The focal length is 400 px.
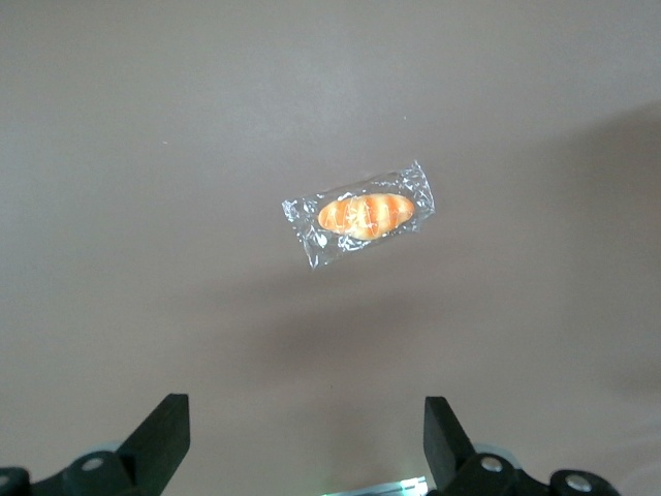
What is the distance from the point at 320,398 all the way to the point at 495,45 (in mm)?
577

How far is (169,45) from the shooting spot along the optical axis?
531 millimetres

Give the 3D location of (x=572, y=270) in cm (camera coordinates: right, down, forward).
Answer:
(36.5, 2.5, 60.7)

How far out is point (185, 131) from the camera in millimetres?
554

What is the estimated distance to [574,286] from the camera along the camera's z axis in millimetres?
613

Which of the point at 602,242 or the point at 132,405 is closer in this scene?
the point at 602,242

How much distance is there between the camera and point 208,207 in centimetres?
57.7

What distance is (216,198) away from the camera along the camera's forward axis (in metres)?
0.574

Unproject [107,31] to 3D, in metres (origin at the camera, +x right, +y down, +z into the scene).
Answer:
(-0.298, -0.293, 0.526)

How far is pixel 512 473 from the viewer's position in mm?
99

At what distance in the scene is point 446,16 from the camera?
0.529 m

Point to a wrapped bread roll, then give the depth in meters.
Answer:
(362, 214), 0.564 meters

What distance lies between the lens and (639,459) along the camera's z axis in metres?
0.677

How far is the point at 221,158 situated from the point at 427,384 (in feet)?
1.537

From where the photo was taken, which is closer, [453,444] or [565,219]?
[453,444]

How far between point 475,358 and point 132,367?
1.777 feet

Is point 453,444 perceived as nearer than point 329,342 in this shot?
Yes

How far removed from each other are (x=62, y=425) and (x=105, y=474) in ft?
2.317
